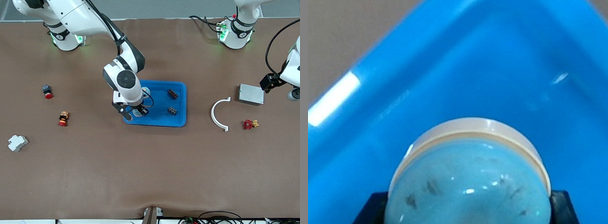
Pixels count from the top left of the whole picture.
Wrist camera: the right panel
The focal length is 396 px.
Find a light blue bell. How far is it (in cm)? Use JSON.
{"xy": [469, 218], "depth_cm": 11.9}
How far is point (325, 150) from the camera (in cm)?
18.1
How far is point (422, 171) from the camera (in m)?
0.13
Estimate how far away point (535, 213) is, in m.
0.12
